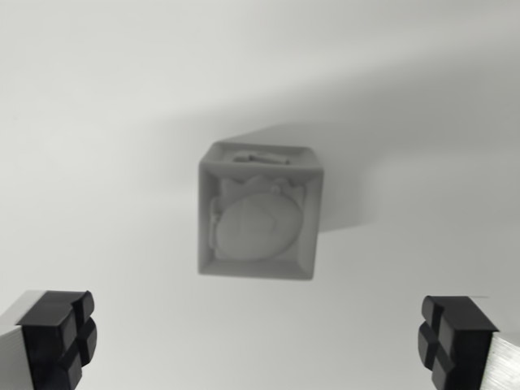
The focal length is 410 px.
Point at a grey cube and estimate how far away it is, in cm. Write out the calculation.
Location: (258, 190)
Endpoints: (199, 206), (319, 215)
Size in pixels = √((319 − 199)² + (215 − 206)²) = 120 px
Physical size ≈ 5.2 cm
Depth = focal length × physical size / size in pixels = 410 × 5.2 / 120 = 17.8 cm
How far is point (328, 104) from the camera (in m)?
0.217
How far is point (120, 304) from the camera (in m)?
0.252
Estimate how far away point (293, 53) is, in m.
0.209
